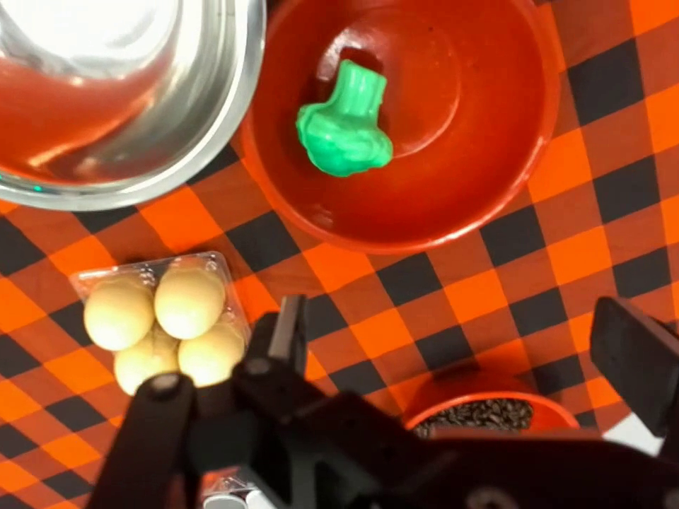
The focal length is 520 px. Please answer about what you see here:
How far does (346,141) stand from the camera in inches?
10.84

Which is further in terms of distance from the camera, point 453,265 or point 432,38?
point 453,265

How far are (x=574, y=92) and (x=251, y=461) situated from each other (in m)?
0.288

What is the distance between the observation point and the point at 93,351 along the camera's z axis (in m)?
0.426

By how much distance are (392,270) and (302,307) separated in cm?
23.9

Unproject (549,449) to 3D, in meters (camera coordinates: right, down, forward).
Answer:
(0.038, 0.035, 0.093)

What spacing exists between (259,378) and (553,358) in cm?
38.0

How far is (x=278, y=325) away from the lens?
0.448ft

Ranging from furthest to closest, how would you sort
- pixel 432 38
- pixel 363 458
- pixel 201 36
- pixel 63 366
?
1. pixel 63 366
2. pixel 432 38
3. pixel 201 36
4. pixel 363 458

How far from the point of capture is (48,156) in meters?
0.275

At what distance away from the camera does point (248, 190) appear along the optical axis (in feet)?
1.130

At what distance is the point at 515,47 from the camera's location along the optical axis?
25.9cm

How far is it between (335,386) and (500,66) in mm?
292

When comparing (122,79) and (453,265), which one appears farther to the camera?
(453,265)

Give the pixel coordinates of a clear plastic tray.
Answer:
(143, 273)

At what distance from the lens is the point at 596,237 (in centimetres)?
36.4

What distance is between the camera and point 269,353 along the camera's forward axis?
0.411 ft

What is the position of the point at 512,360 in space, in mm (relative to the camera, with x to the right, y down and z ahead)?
(145, 90, 433)

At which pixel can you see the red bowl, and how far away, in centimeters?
(455, 170), 31.6 centimeters
